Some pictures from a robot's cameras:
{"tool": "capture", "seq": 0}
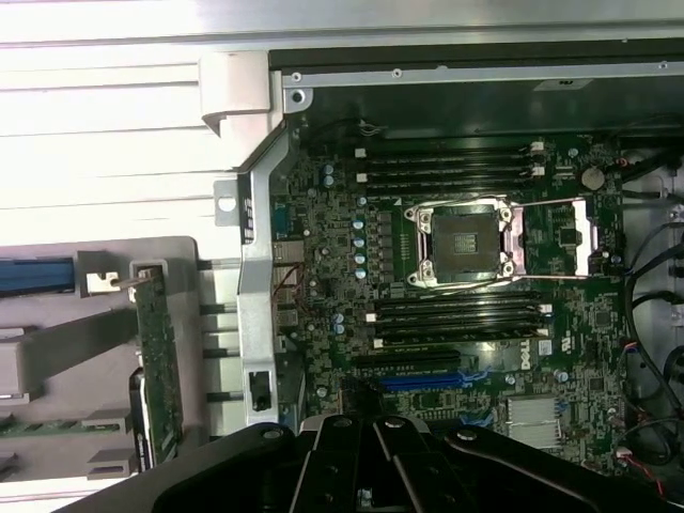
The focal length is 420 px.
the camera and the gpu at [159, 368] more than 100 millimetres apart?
Yes

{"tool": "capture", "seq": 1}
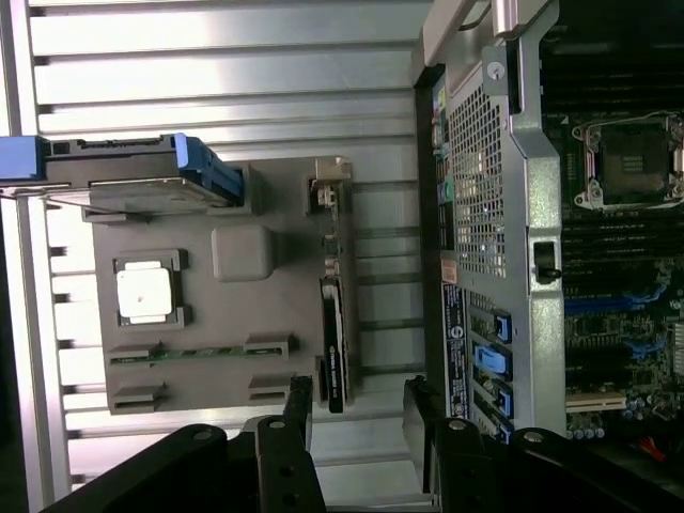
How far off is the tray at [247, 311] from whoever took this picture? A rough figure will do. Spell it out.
Three hundred fifty-seven millimetres

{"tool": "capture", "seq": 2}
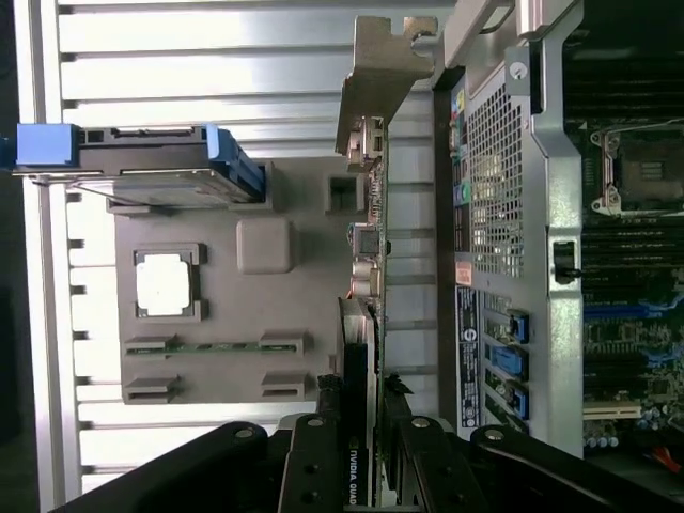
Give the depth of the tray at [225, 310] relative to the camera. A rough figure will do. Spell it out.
Three hundred sixty millimetres

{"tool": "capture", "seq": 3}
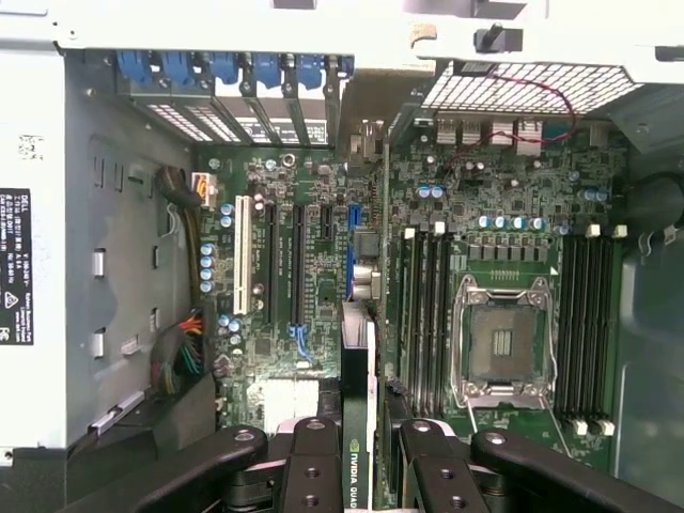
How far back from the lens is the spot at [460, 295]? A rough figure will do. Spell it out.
Three hundred nineteen millimetres

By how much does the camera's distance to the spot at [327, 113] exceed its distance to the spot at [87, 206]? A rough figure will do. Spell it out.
Forty-eight millimetres

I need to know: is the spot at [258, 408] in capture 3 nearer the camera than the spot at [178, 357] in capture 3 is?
No

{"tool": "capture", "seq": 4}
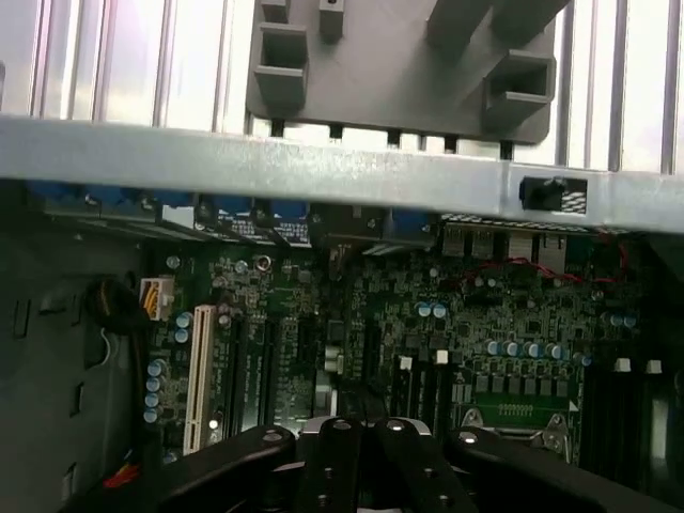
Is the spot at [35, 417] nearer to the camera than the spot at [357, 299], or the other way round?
The spot at [35, 417]

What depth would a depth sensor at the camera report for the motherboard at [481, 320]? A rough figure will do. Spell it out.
Two hundred sixty-seven millimetres

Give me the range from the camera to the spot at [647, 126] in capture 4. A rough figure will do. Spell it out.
Two hundred ninety-nine millimetres

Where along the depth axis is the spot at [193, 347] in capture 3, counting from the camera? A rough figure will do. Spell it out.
Two hundred ninety-one millimetres

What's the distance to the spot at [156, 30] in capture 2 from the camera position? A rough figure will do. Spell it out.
Three hundred fifty-nine millimetres

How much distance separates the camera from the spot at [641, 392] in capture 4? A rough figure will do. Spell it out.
Two hundred sixty-six millimetres

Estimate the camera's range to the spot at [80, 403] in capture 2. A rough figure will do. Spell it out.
Three hundred seventy-one millimetres

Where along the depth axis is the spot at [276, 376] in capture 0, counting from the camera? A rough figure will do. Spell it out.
Two hundred ten millimetres

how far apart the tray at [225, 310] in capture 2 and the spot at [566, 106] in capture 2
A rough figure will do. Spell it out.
Three hundred thirty millimetres

